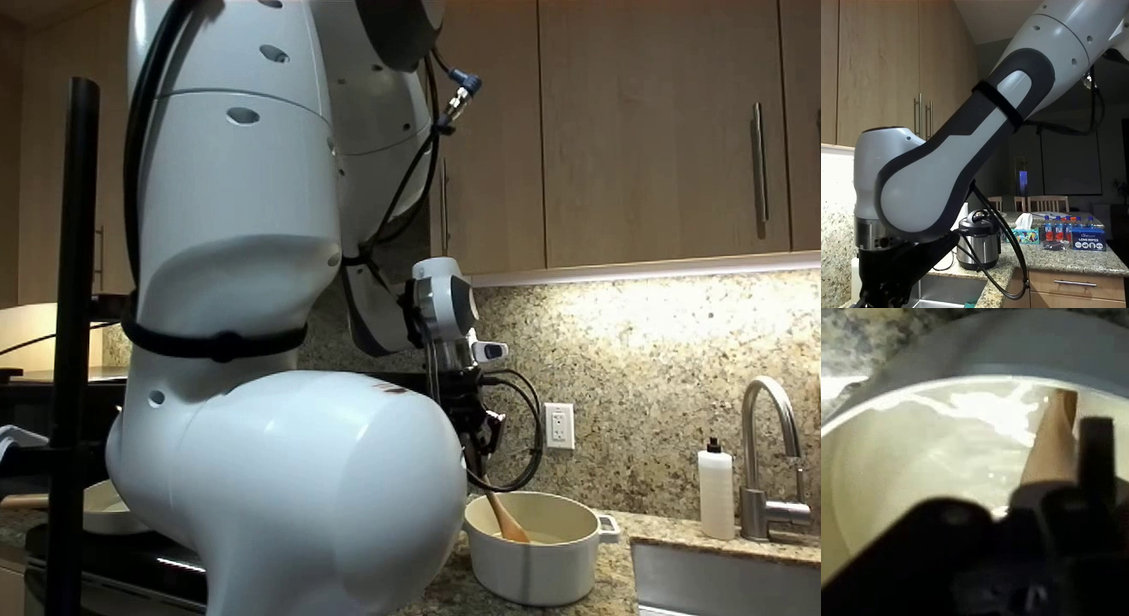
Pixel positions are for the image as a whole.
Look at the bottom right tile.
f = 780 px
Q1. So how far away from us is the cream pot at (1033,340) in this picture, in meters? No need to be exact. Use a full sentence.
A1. Along the camera's viewing axis, the cream pot at (1033,340) is 0.33 m out.

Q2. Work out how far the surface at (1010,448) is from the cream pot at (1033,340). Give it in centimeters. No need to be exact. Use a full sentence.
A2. The segment joining the surface at (1010,448) and the cream pot at (1033,340) has a length of 11 cm.

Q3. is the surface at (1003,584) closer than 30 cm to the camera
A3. Yes

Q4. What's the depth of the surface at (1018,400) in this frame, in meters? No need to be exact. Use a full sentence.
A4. Measured from the camera, the surface at (1018,400) is 0.41 m away.

